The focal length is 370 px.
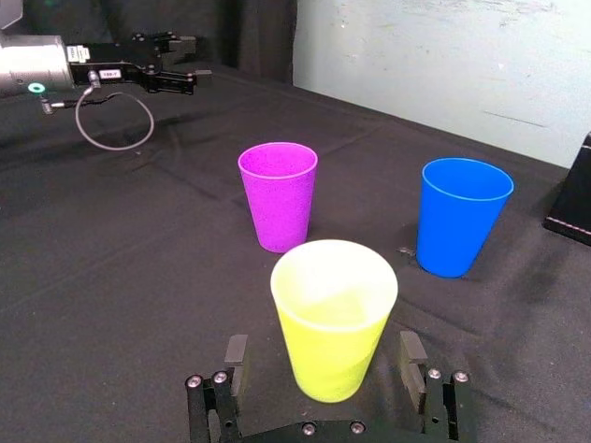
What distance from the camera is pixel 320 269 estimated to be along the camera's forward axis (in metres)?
0.213

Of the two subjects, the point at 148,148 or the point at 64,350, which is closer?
the point at 64,350

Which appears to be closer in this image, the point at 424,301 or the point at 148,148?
the point at 424,301

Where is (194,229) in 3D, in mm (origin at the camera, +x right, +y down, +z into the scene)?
(-98, 8, 360)

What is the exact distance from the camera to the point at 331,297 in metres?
0.221

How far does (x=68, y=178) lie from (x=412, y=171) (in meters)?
0.417

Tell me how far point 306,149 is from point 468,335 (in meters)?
0.189

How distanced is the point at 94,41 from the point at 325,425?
0.901m

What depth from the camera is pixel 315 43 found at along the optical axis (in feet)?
3.272

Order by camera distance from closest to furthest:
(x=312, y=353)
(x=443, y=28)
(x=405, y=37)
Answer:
(x=312, y=353) < (x=443, y=28) < (x=405, y=37)

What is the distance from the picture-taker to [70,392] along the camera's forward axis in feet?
0.740

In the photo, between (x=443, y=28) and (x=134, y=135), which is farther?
(x=443, y=28)

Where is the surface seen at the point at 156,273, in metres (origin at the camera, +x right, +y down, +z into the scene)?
(-0.117, 0.044, 0.310)

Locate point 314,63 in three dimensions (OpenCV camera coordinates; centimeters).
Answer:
(5.3, -44.1, 102.8)

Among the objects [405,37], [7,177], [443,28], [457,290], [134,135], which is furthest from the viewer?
[405,37]

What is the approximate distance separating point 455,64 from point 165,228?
676mm

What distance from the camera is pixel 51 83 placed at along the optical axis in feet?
1.290

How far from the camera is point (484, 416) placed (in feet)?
0.681

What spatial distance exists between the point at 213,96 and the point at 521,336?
62.1 centimetres

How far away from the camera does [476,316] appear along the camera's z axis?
0.266 m

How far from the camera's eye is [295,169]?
1.068 feet

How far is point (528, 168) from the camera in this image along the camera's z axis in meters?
0.445

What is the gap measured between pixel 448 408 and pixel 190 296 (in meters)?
0.206
